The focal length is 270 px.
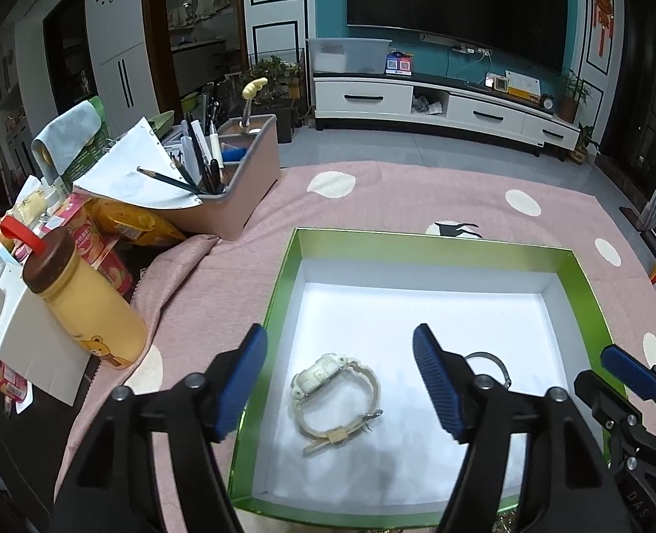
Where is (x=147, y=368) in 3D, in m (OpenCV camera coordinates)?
(-0.175, 0.099, 0.209)

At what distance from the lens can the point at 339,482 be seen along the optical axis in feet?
0.494

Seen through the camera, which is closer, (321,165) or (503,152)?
(321,165)

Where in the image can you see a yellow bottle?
[83, 300]

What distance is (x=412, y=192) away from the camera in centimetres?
37.5

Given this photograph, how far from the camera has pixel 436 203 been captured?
0.359 meters

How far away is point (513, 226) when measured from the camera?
32.4 centimetres

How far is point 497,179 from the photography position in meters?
0.400

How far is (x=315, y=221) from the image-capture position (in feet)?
1.109

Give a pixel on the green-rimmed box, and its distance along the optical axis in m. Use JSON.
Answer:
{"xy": [290, 260], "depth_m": 0.209}

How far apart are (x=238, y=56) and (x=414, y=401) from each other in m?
3.886

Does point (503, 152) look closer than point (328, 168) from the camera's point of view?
No

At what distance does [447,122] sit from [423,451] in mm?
1802

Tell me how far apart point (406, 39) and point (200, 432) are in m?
2.063

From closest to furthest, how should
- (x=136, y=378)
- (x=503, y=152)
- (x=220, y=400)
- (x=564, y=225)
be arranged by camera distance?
(x=220, y=400)
(x=136, y=378)
(x=564, y=225)
(x=503, y=152)

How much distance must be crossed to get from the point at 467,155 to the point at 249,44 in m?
1.661

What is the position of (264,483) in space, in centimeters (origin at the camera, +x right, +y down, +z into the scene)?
(-4.7, 15.4, 14.5)

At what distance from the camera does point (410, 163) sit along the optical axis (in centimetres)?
132.2

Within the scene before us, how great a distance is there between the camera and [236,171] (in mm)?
292

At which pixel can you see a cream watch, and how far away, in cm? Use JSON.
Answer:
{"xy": [334, 395], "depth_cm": 19.7}
